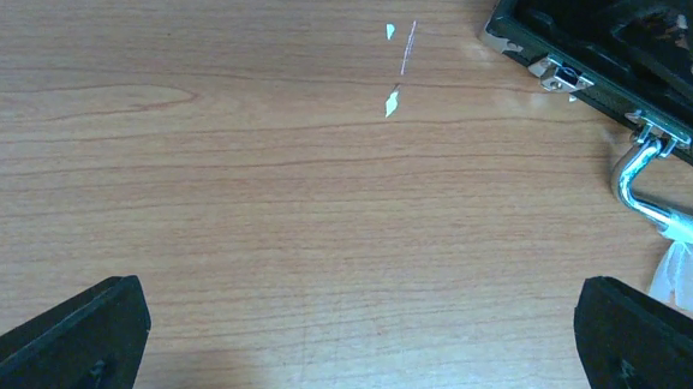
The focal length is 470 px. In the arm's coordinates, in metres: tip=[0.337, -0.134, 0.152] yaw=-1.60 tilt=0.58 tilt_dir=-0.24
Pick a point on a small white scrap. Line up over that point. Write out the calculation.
Small white scrap: pixel (395, 93)
Going straight down, the gripper lands at: (324, 243)
Offset right in the image ≈ 0.037 m
Offset up in the image ≈ 0.076 m
Image right, in the arm's axes = (cos(yaw), sin(yaw)) = (cos(-1.60), sin(-1.60)) = (-0.029, -1.000)
Image up, in the arm's axes = (-sin(yaw), cos(yaw)) = (1.000, -0.029)
Move = offset right · image right + offset up · image up = 0.037 · (-0.029, -1.000) + 0.076 · (1.000, -0.029) = (0.075, -0.039) m
Target = tip + move = (0.337, -0.134) + (0.075, -0.039) = (0.412, -0.173) m
Length of the move = √(0.075² + (-0.039)²) = 0.085 m
Lined up to begin with (within 0.02 m)? 0.085 ≥ 0.02, so no
